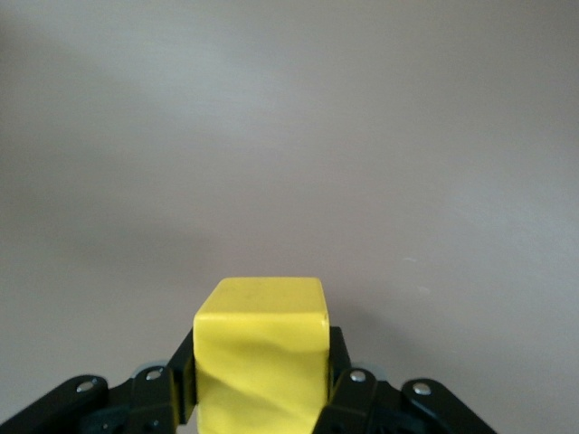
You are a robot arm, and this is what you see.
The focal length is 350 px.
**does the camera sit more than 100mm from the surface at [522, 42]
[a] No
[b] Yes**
b

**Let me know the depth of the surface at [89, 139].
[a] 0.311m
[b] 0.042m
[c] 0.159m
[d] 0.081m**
a

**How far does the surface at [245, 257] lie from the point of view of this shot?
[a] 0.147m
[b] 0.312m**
b

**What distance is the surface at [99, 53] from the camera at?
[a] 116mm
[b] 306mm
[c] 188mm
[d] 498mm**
b

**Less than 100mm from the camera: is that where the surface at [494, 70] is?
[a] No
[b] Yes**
a

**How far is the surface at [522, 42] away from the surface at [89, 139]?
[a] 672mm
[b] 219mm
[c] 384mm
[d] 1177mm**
c

